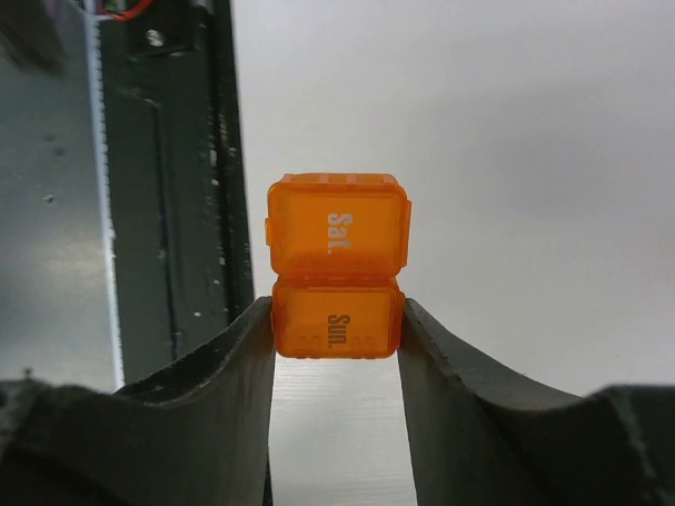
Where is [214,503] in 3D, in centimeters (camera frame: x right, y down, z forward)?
(-2.2, 4.5, 7.7)

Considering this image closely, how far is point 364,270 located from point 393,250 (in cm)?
1.1

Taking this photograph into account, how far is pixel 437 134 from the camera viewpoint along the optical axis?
0.39 meters

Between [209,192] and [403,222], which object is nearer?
[403,222]

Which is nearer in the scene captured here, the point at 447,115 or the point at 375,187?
the point at 375,187

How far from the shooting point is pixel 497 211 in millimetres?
379

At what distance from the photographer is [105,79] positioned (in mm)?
448

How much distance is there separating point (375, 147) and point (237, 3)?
20.0 centimetres

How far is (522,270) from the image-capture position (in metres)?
0.38

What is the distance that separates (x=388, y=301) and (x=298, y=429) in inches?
12.63

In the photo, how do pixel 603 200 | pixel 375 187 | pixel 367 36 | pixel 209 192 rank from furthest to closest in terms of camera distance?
pixel 209 192, pixel 367 36, pixel 603 200, pixel 375 187

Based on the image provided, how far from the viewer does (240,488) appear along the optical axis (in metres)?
0.09

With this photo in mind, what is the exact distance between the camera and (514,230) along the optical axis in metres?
0.38

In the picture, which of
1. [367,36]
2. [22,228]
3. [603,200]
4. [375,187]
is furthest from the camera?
[22,228]

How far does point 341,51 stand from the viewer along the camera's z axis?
0.41 meters

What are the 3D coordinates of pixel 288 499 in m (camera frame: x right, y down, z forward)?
(-0.047, 0.239, 0.416)

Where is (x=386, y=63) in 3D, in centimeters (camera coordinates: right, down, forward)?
(4.5, -17.3, 39.8)

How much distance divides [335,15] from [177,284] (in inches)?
11.80

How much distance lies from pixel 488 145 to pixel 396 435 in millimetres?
274

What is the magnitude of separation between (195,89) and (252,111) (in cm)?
6.4

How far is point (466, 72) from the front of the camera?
1.261ft

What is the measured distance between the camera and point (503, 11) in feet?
1.24

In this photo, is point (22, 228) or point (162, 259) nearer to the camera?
point (162, 259)
